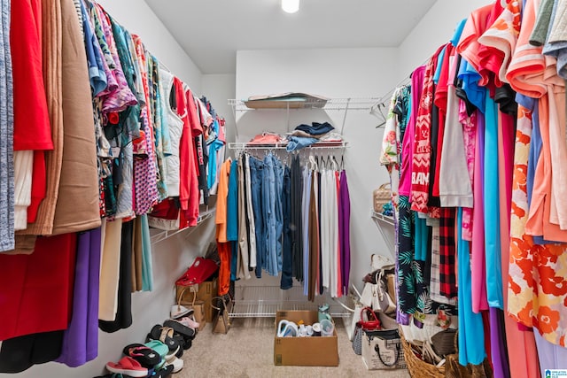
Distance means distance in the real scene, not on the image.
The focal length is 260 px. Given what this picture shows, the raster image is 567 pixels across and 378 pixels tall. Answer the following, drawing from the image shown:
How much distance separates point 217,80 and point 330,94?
1344mm

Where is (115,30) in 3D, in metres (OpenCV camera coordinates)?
(-0.56, -0.53, 0.87)

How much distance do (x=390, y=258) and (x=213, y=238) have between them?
5.87ft

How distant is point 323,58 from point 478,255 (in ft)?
7.08

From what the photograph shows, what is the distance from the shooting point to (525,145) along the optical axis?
2.18 ft

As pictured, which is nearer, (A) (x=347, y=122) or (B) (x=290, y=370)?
(B) (x=290, y=370)

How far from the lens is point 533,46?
0.60m

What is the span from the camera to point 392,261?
2201 mm

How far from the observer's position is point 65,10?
2.04 feet

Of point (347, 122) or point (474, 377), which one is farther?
point (347, 122)

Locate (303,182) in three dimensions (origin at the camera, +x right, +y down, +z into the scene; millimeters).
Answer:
(157, -49, 2031)

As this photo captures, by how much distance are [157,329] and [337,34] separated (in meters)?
2.70

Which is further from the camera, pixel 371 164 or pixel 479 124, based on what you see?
pixel 371 164

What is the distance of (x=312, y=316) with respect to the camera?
6.72 feet

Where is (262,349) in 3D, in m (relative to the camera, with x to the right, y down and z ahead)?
(-0.15, 1.14, 1.84)

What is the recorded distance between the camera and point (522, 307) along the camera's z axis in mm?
654

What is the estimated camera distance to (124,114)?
0.80m

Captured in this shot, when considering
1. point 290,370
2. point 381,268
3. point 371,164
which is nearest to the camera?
point 290,370

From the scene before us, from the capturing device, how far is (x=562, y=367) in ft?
2.09

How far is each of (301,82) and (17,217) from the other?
2.26 metres

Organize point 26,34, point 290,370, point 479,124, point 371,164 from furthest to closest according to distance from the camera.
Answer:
point 371,164 → point 290,370 → point 479,124 → point 26,34

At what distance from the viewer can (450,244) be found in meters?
0.95

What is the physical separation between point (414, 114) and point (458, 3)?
39.6 inches
